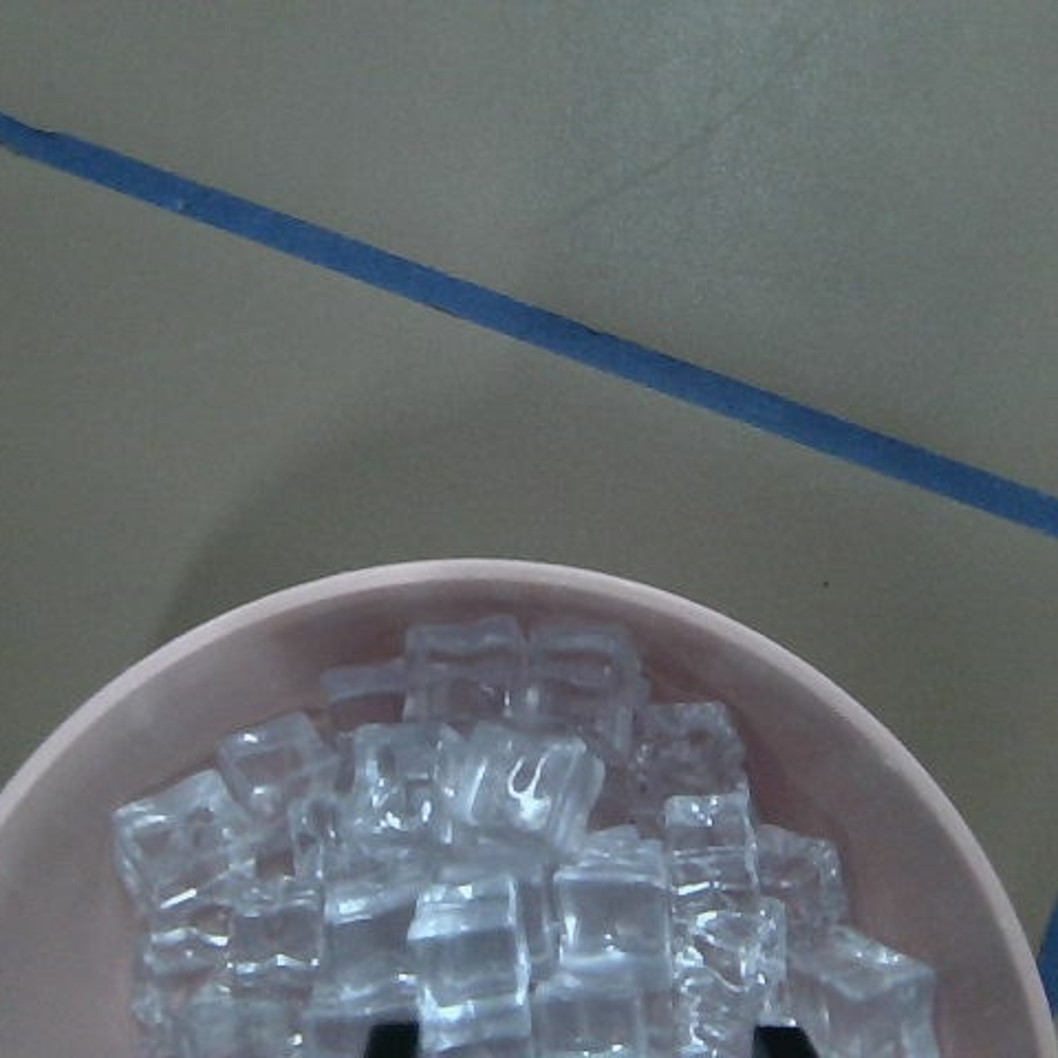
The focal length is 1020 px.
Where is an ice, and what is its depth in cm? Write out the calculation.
Location: (860, 997)
Edge pixels: (790, 991), (933, 991)
Size in the image = 933 - 790 = 143 px
True size ≈ 2.8 cm
Depth = focal length × true size / size in the image = 1020 × 2.8 / 143 = 20.0 cm
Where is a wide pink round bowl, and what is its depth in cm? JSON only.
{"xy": [18, 970], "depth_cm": 20.1}
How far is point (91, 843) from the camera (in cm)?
21.3
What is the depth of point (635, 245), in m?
0.278
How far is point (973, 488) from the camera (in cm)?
27.3
